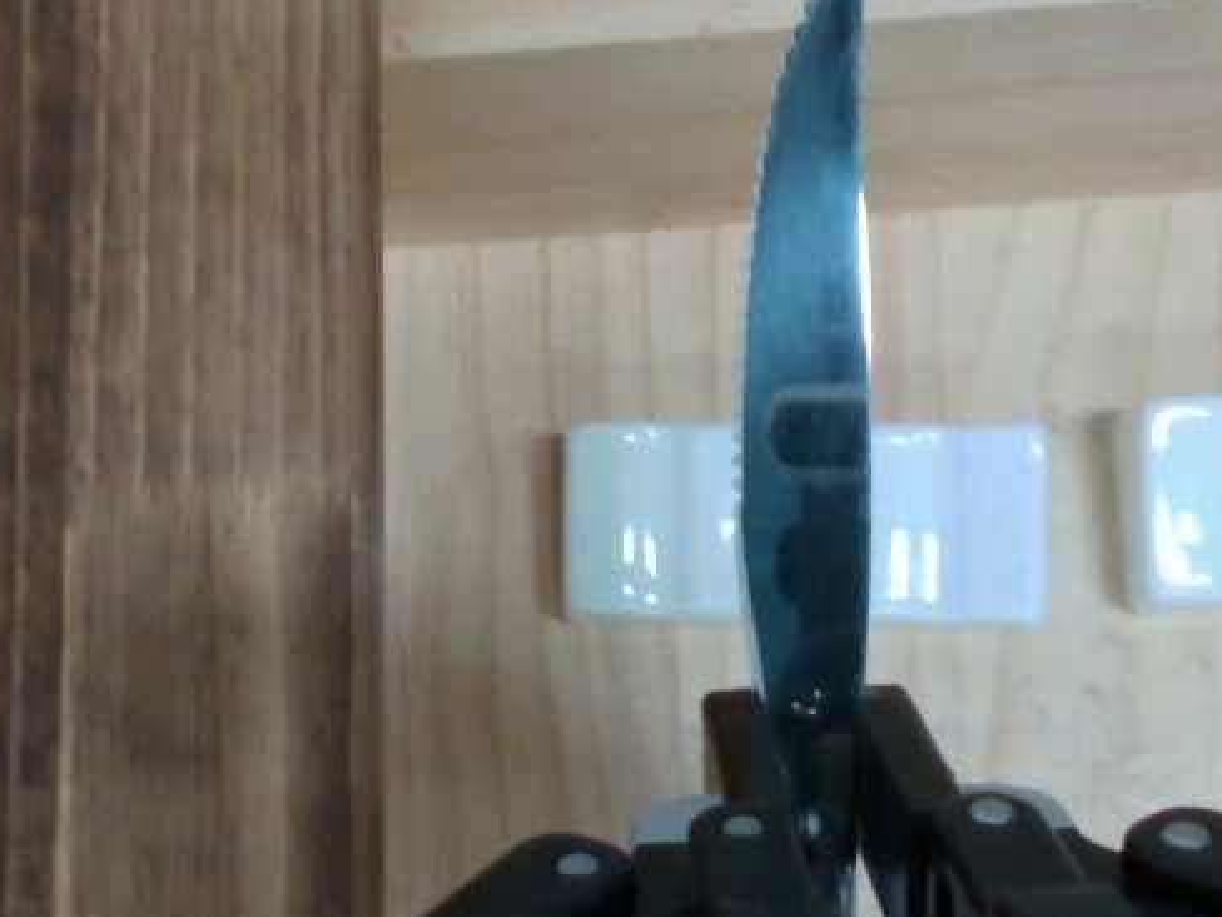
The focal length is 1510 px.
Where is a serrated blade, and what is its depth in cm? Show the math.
Position in the image: (807, 349)
Edges: (742, 402), (867, 402)
Size in the image = 867 - 742 = 125 px
Actual size ≈ 1.5 cm
Depth = focal length * actual size / size in the image = 1510 * 1.5 / 125 = 18.1 cm
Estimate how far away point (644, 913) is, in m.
0.14
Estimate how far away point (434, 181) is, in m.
0.32
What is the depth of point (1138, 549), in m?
0.32
